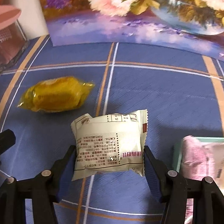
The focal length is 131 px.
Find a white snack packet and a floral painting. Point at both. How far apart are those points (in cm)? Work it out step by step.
White snack packet: pixel (108, 144), depth ≈ 10.6 cm
Floral painting: pixel (148, 5), depth ≈ 16.7 cm
Offset in the image plane ≈ 22.9 cm
Depth offset = 16.7 - 10.6 = 6.1 cm
Distance = √(offset in the image plane² + depth offset²) = √(22.9² + 6.1²) = 23.7 cm
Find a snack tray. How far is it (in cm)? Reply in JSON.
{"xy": [178, 150], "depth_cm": 12.7}
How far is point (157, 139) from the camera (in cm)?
15.7
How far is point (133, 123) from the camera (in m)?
0.114
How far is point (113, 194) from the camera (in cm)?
13.5
